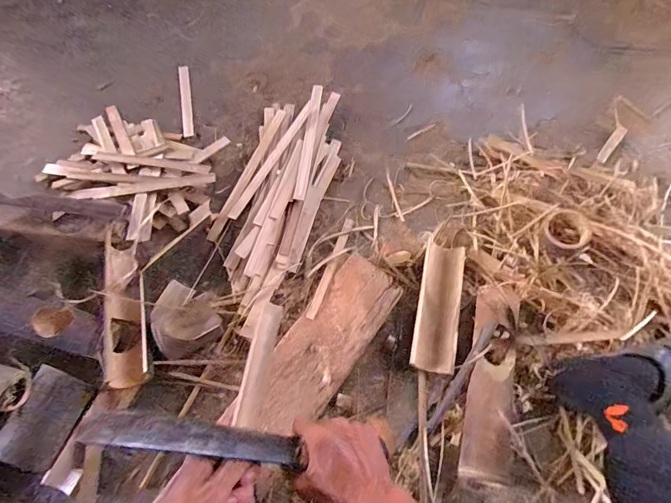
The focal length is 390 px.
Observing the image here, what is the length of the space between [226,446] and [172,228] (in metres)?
0.516

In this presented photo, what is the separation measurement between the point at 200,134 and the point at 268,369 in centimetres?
56.3

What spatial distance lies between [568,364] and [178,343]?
658 mm

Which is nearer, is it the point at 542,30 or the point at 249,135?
the point at 249,135

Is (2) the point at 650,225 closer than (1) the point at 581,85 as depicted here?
Yes

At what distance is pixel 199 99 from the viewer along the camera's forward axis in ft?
3.086

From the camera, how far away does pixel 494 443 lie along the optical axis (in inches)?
23.13

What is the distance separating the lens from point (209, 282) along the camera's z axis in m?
0.746

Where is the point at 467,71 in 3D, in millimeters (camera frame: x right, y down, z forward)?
(338, -461, 1003)

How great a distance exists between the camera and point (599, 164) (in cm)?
86.5

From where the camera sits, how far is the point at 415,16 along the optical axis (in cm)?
108.4

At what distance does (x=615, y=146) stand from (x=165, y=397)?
3.514ft

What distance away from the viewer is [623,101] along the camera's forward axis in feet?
3.133

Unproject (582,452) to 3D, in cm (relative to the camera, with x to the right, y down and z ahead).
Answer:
(38.9, 31.6, 61.6)

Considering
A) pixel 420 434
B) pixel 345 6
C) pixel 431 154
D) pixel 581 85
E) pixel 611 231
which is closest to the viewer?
pixel 420 434

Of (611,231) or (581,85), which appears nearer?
(611,231)

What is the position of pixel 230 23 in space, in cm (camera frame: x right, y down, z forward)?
(-30.5, -66.3, 114.0)

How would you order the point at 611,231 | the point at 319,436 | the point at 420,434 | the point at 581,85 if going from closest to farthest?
the point at 319,436
the point at 420,434
the point at 611,231
the point at 581,85

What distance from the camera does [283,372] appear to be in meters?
0.623

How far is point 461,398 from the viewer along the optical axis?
641mm

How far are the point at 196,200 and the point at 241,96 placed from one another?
307 millimetres

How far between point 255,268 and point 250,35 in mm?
749

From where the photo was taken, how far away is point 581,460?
2.003 feet
